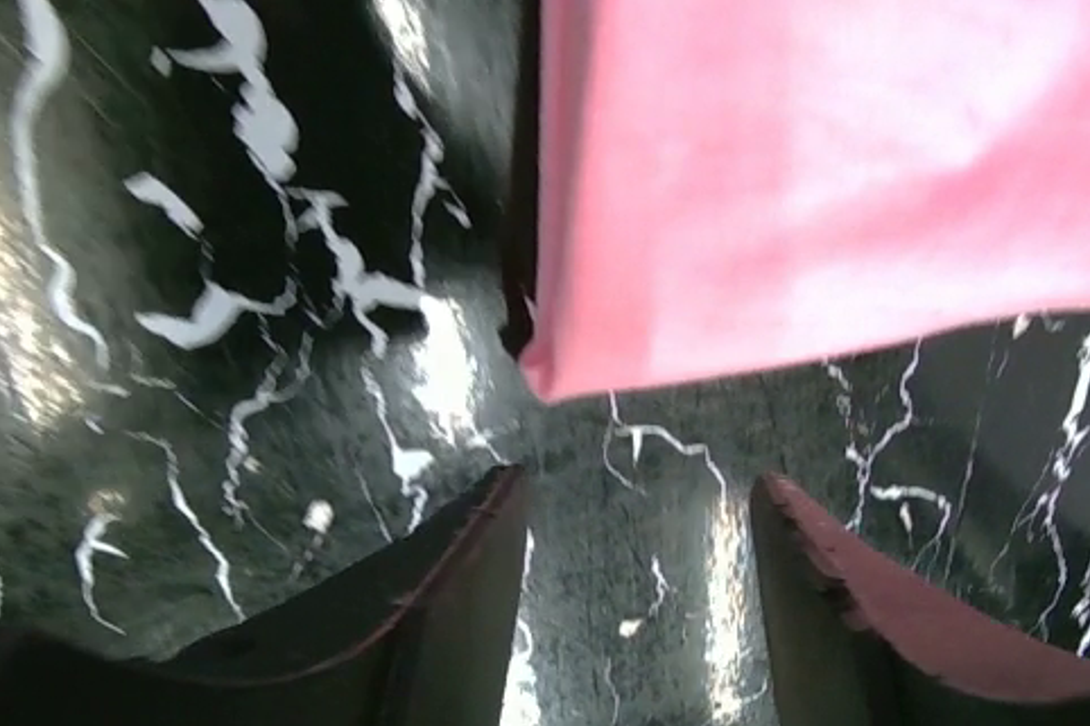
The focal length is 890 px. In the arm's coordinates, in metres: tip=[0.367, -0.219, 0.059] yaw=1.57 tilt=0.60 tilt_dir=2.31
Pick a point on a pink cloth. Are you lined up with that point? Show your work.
Pink cloth: pixel (885, 87)
Spot straight below the gripper: (540, 378)
Offset right in the picture ≈ 0.064 m
Offset up in the picture ≈ 0.059 m
Picture right, in the arm's axes = (cos(yaw), sin(yaw)) = (cos(1.57), sin(1.57)) = (0.001, 1.000)
Picture up, in the arm's axes = (-sin(yaw), cos(yaw)) = (-1.000, 0.001)
Move = offset right · picture right + offset up · picture up = 0.064 · (0.001, 1.000) + 0.059 · (-1.000, 0.001) = (-0.059, 0.064) m
Target = tip + move = (0.367, -0.219) + (-0.059, 0.064) = (0.308, -0.155) m
Length of the move = √((-0.059)² + 0.064²) = 0.087 m
Lined up (within 0.02 m)? 0.087 ≥ 0.02, so no
